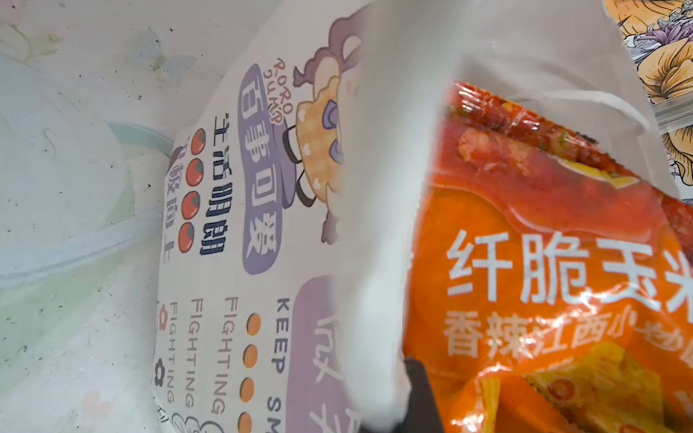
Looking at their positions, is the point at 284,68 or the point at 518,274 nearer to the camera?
the point at 518,274

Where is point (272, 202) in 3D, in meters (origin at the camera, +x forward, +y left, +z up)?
(0.170, 0.028, 0.006)

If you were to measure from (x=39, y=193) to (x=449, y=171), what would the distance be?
0.874 ft

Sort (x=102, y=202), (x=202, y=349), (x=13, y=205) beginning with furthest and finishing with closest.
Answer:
(x=102, y=202), (x=13, y=205), (x=202, y=349)

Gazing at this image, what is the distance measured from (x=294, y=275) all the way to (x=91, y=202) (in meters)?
0.199

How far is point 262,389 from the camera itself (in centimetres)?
17.0

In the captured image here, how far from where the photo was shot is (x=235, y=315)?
0.192 metres

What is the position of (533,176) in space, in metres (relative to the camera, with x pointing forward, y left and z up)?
(0.116, -0.055, 0.011)

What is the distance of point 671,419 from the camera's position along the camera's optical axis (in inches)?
4.59

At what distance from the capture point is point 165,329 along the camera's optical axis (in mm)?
259

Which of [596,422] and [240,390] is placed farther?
[240,390]

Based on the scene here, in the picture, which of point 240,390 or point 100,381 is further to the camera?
point 100,381

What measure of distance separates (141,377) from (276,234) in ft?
0.592

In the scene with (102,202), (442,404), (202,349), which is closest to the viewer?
(442,404)

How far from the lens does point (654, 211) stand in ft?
0.375

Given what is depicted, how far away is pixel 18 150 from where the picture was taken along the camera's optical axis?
27.6cm

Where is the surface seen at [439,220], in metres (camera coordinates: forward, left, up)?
(0.113, -0.026, 0.000)

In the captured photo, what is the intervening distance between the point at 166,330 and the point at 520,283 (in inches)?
8.25

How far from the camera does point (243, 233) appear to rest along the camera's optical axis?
19.0cm

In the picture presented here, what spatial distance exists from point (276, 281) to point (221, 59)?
0.254 metres

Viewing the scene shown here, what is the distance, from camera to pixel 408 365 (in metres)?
0.094

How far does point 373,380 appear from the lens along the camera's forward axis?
8.9cm

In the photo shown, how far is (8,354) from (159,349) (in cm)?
7.5
